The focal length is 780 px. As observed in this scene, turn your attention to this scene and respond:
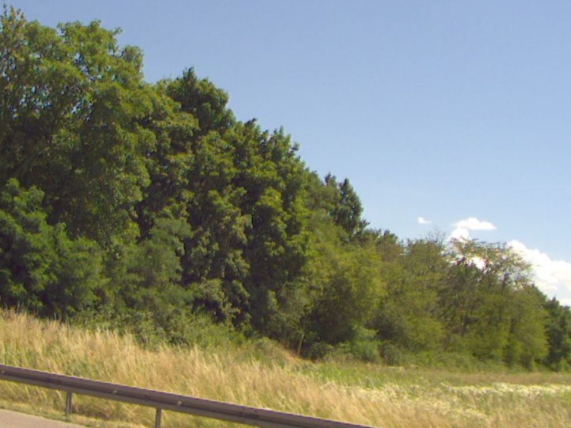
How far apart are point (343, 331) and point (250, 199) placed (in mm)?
11724

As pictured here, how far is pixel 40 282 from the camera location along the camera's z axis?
97.3ft

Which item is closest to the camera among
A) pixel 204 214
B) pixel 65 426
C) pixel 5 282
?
pixel 65 426

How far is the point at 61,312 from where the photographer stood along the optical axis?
30.5 meters

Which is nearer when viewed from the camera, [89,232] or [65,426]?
[65,426]

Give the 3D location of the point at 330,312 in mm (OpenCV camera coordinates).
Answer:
(2999, 6414, 54487)

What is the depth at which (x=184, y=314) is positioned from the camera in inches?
1554

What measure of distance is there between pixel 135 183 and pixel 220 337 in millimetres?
10478

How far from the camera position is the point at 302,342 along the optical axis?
5150cm

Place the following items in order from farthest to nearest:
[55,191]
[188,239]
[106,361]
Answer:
[188,239] > [55,191] > [106,361]

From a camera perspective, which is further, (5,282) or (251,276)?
(251,276)

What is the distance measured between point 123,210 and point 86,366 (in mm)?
23859

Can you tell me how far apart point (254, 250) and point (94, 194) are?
14093 mm

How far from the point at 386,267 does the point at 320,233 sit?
32.8 feet

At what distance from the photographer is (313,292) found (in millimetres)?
52990

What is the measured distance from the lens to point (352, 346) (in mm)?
52681

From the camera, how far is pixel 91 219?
35.1 m

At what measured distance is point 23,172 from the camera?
31567 mm

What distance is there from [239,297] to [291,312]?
4.07 meters

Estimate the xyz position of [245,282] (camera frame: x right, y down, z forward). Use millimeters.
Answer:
(-2232, 3740, 45073)

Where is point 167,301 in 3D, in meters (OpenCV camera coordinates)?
(-5.62, 4.01, 37.39)

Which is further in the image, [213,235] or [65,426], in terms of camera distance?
[213,235]

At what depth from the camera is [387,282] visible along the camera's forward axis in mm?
55108
